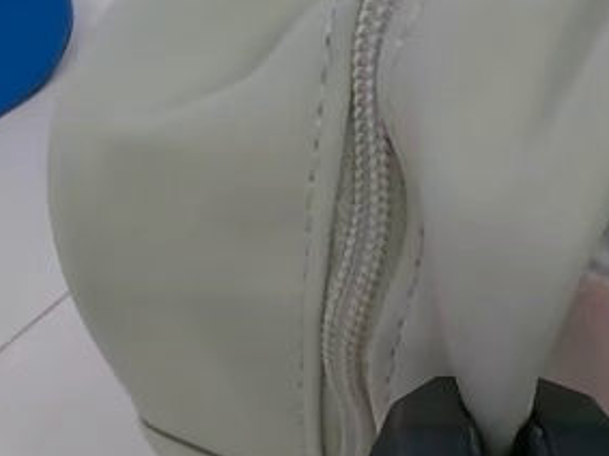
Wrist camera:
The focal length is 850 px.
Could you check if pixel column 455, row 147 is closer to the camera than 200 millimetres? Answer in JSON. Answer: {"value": true}
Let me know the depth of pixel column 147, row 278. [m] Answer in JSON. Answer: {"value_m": 0.121}
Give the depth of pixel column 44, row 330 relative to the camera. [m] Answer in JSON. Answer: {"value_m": 0.292}
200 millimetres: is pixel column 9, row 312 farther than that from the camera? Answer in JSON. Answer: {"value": true}
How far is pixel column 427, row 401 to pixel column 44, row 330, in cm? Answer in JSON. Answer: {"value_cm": 23.2}
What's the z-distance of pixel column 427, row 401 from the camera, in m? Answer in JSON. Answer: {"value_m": 0.083}
